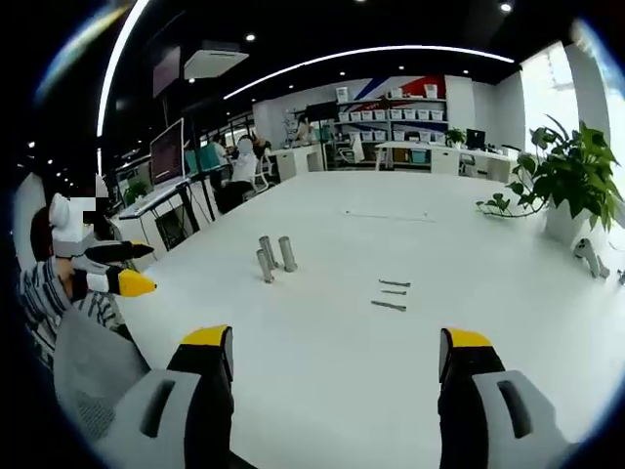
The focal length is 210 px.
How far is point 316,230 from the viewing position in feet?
1.691

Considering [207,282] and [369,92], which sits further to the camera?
[369,92]

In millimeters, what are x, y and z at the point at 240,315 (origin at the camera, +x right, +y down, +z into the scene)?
(-131, 119, 288)

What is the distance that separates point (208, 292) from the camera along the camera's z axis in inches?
13.38

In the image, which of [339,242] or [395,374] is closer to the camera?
[395,374]

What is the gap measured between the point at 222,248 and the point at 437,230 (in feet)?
1.769

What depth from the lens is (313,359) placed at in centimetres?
21.5

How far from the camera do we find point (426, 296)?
0.276m

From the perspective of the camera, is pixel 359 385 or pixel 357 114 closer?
pixel 359 385

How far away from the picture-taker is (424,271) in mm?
326

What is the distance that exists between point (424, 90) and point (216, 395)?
6132 millimetres

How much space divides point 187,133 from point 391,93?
4850mm

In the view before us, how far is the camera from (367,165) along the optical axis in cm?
480.2

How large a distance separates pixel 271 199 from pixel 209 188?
1663mm

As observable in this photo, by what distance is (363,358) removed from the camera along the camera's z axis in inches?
8.20

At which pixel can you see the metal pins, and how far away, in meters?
(270, 256), 0.380 meters

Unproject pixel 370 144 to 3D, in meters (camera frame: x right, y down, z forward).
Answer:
(1.209, -2.509, 4.988)

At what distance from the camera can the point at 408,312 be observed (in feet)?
0.845

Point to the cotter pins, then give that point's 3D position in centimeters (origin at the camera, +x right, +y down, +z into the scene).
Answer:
(393,292), at (10.4, 8.2, 29.7)
